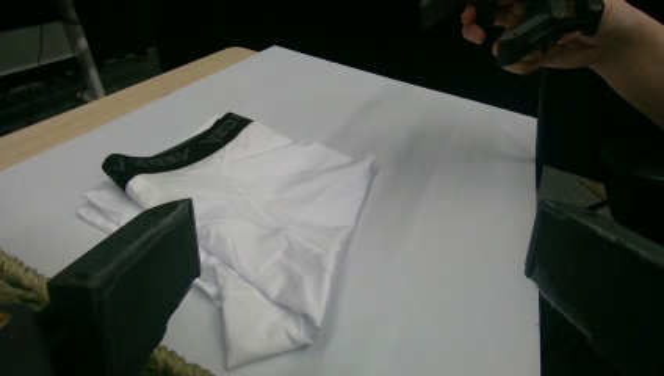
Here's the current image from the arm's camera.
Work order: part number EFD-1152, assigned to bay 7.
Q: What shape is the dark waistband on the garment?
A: a long, narrow band
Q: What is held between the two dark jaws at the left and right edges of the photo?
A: nothing
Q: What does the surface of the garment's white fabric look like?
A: The white fabric is smooth with soft wrinkles and folds.
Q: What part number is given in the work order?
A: EFD-1152
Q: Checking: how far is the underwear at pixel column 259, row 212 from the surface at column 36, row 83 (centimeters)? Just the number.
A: 212.7
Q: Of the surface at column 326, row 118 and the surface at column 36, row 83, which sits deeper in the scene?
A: surface at column 36, row 83
